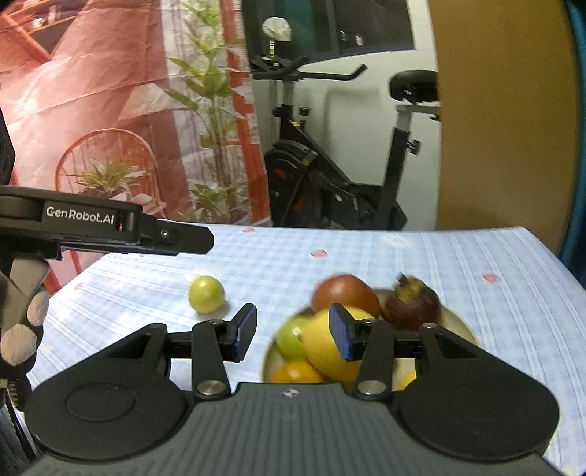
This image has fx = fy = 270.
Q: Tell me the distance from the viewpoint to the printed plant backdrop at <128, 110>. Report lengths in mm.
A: Around 775 mm.
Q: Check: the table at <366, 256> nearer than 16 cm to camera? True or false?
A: False
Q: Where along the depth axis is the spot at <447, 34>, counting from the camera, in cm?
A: It's roughly 35.1 cm from the lens.
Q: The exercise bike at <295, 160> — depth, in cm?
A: It's roughly 122.0 cm from the lens.
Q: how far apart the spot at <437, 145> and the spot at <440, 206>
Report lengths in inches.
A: Straight line: 25.6 in.
